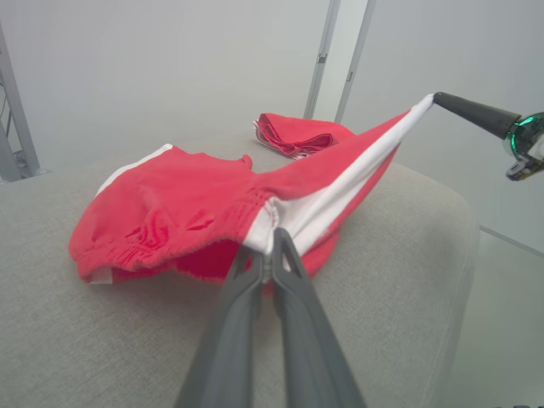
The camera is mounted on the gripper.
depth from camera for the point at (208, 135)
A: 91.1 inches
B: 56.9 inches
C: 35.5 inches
C
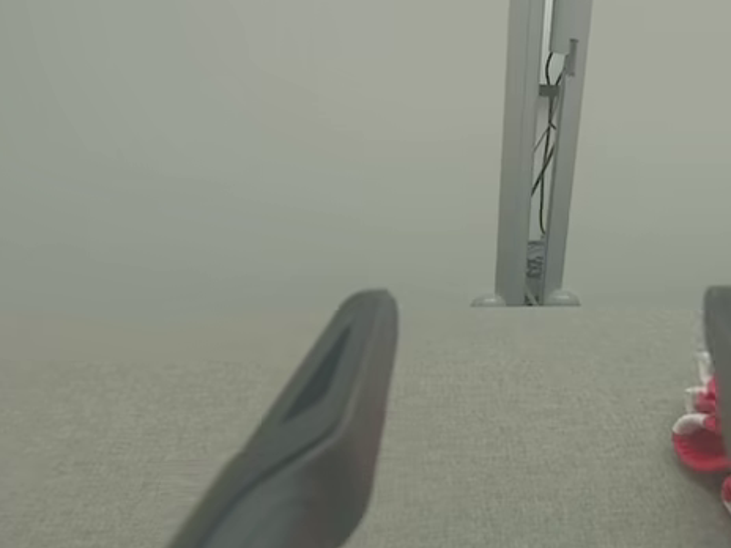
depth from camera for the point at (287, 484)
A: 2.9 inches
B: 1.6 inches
A
